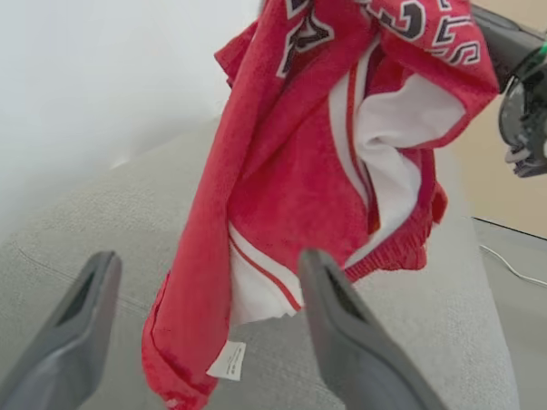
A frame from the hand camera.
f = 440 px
Query: Give me the depth of the spot at pixel [63, 164]. Answer in cm. No need to be exact.
Result: 78 cm or so.
Query: So how far is the spot at pixel [170, 55] from the spot at pixel [113, 24]? Answer in cm. No need to be exact.
Result: Looks like 24 cm.
Query: Compute the depth of the spot at pixel [170, 55] in camera coordinates. Answer in cm. No need to be exact.
Result: That's 105 cm.
Query: How far from the camera would you say the spot at pixel [15, 31] is? Answer in cm. No need to be exact.
Result: That's 60 cm.
Query: What's the camera's distance to the spot at pixel [519, 0]? Answer in cm. No need to be exact.
Result: It's roughly 116 cm from the lens.
Query: Which one is more distant from the lens: the spot at pixel [8, 327] or the spot at pixel [64, 17]?
Result: The spot at pixel [64, 17] is further.
Query: What distance is the spot at pixel [113, 24] from the camera at? Answer in cm. No need to be exact.
Result: Estimated at 82 cm.
Query: If you measured straight from the spot at pixel [8, 327] to the spot at pixel [63, 164] with a ruler, what would you get? Answer in cm. No need to be exact.
Result: Roughly 44 cm.
